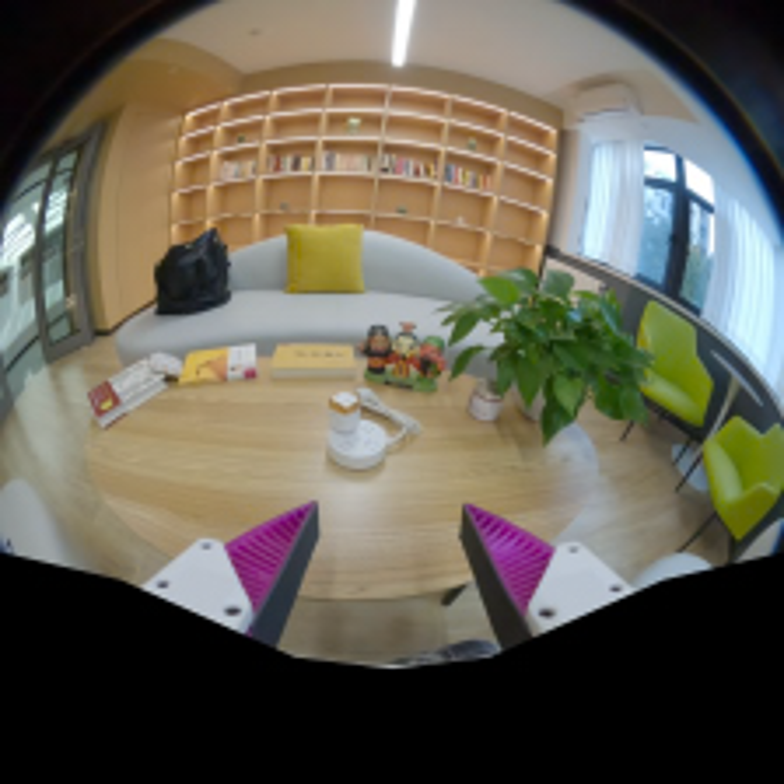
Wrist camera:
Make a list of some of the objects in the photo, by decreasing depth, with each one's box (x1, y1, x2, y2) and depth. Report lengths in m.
- gray sofa: [116, 231, 483, 364], 1.551 m
- yellow pillow: [287, 224, 364, 294], 1.389 m
- black backpack: [154, 228, 231, 315], 0.984 m
- yellow book: [270, 343, 357, 378], 0.710 m
- colorful figurine: [357, 326, 392, 382], 0.686 m
- colorful figurine: [385, 322, 420, 388], 0.675 m
- colorful figurine: [413, 336, 448, 392], 0.673 m
- yellow book: [178, 343, 256, 385], 0.670 m
- small glass jar: [469, 378, 504, 420], 0.617 m
- white round charging base: [326, 420, 388, 469], 0.480 m
- small glass jar: [329, 392, 360, 434], 0.472 m
- green potted plant: [441, 270, 651, 444], 0.456 m

